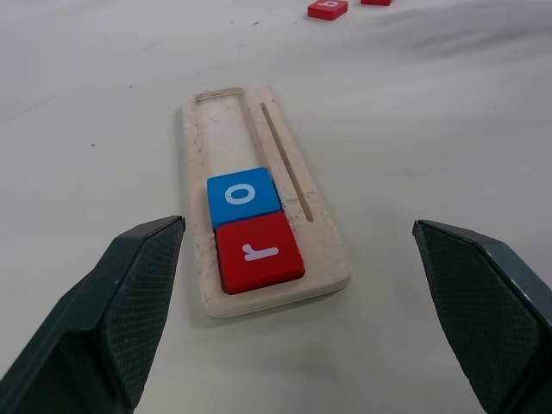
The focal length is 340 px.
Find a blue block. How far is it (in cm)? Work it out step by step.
Position in the image: (244, 194)
Opposite edges: (209, 204), (274, 186)
Span in pixels = √((274 - 209)² + (204 - 186)²) = 67 px
True span ≈ 3.2 cm
Depth = focal length × true span / span in pixels = 340 × 3.2 / 67 = 16.2 cm
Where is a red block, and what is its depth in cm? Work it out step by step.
Position in the image: (260, 256)
Opposite edges: (219, 261), (296, 243)
Span in pixels = √((296 - 219)² + (261 - 243)²) = 79 px
True span ≈ 3.2 cm
Depth = focal length × true span / span in pixels = 340 × 3.2 / 79 = 13.8 cm
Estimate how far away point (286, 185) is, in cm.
17.7
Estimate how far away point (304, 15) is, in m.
0.372
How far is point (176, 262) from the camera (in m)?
0.097
